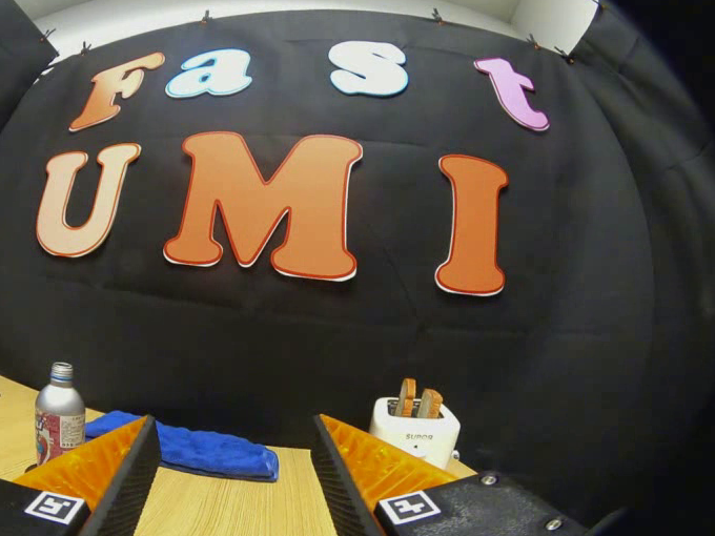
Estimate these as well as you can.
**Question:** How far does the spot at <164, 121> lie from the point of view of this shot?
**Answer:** 0.592 m.

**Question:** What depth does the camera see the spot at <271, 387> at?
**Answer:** 0.547 m.

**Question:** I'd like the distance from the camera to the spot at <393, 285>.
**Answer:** 0.571 m.

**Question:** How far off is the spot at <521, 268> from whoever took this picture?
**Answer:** 0.585 m.

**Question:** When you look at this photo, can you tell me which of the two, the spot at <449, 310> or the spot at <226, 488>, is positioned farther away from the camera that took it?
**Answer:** The spot at <449, 310>.

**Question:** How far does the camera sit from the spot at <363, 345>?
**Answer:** 0.565 m.

